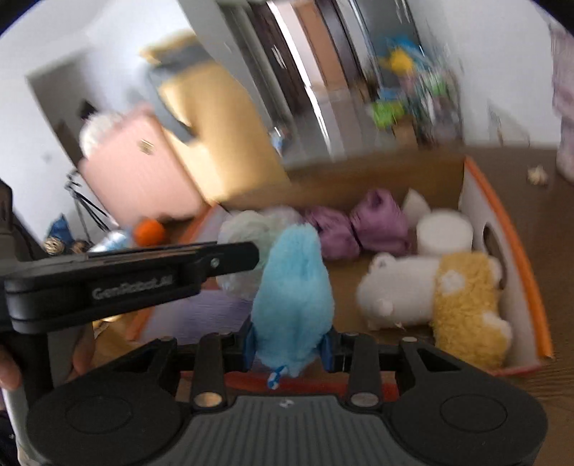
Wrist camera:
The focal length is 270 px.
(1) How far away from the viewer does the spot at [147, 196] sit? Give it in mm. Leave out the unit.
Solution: 479
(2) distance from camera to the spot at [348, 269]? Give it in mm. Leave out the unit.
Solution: 276
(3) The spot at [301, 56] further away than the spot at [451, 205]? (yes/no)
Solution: Yes.
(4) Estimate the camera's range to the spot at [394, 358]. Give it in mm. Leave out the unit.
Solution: 90
